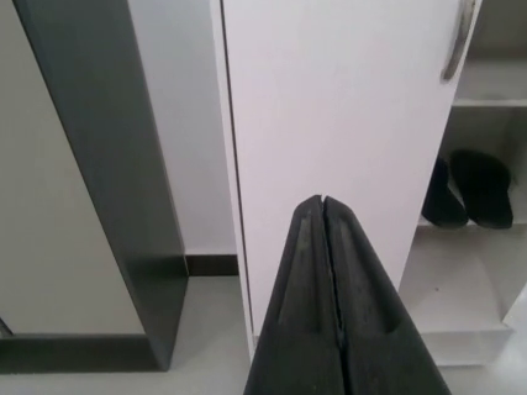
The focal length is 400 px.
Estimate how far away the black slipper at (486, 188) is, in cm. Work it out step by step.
Real size ≈ 8.2 cm
Endpoints: (459, 190), (508, 187)
Apparent size = √((508 - 459)² + (190 - 187)²) = 49 px
Distance = focal length · real size / apparent size = 400 · 8.2 / 49 = 66.9 cm
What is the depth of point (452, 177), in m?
0.744
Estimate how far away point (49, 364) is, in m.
0.811
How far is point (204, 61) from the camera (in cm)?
68.8
